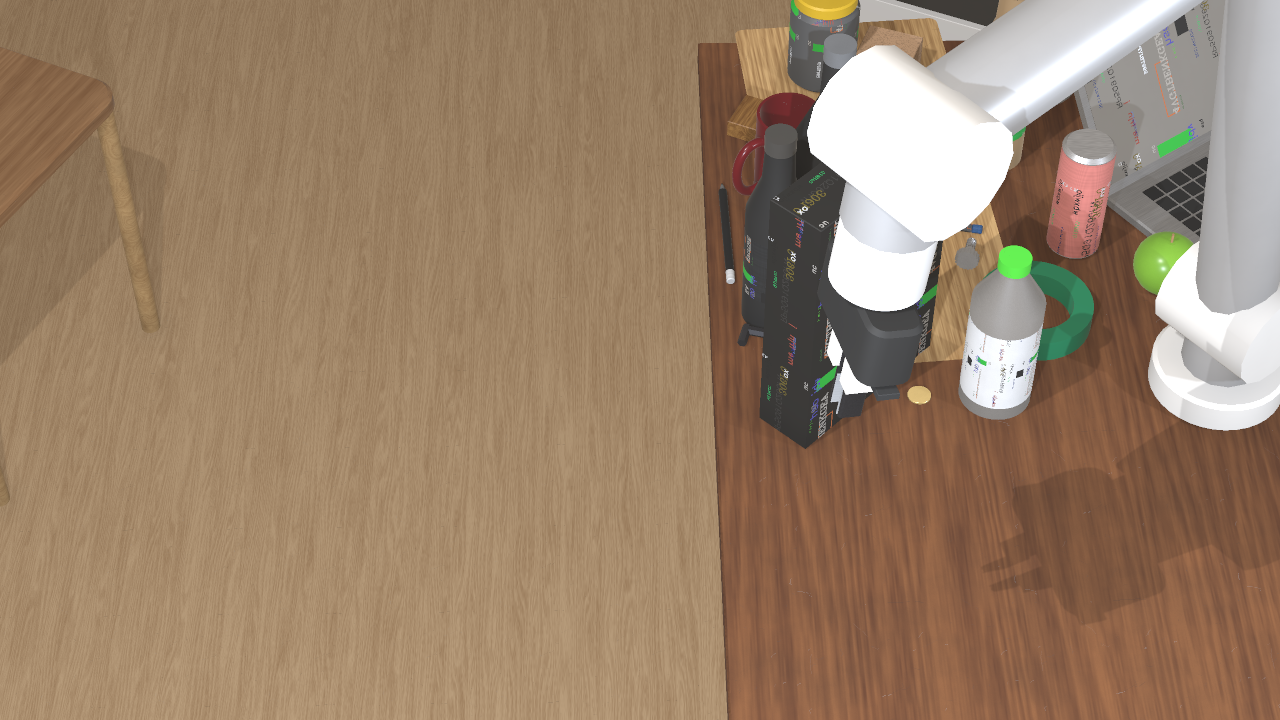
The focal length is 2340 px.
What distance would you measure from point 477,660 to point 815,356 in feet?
3.836

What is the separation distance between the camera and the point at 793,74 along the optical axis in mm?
2538

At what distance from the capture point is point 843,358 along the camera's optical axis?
1.778 meters

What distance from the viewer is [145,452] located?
3388mm

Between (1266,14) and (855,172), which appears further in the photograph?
(1266,14)

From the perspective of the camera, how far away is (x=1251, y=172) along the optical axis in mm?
1973

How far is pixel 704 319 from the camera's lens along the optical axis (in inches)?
140.52

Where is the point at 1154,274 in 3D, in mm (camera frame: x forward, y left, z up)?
(2290, -503, 84)

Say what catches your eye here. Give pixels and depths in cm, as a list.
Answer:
- bottle (1002, 338): 213.5 cm
- can (1081, 193): 229.4 cm

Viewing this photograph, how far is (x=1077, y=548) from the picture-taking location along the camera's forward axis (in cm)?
210.6

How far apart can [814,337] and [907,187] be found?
514 millimetres

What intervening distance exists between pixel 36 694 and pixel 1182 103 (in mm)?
1671

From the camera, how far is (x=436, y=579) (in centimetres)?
322.6

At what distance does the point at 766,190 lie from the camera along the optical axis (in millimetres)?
2178

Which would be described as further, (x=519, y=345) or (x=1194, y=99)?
(x=519, y=345)

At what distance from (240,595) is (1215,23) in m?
1.534

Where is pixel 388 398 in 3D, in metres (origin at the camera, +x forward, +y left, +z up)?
(3.459, 0.371, -0.057)
